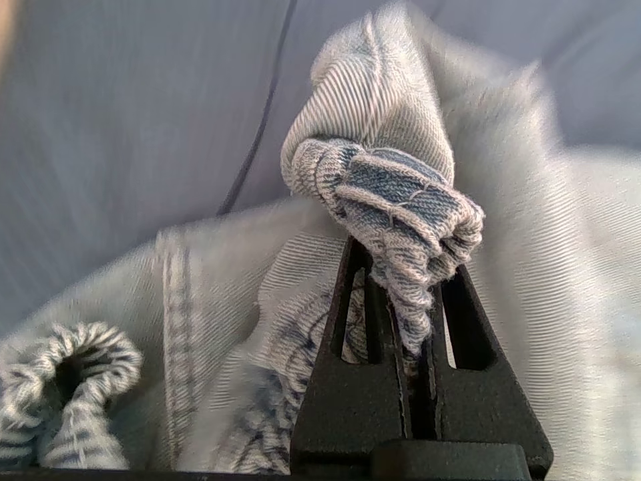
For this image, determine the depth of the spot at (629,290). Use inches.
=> 6.9 in
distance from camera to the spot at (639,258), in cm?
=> 17.8 cm
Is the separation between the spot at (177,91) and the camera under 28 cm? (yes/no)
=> Yes
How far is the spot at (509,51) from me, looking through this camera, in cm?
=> 19.5 cm
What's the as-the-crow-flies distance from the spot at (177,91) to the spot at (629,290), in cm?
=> 20.8 cm
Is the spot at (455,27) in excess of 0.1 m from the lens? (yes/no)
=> Yes
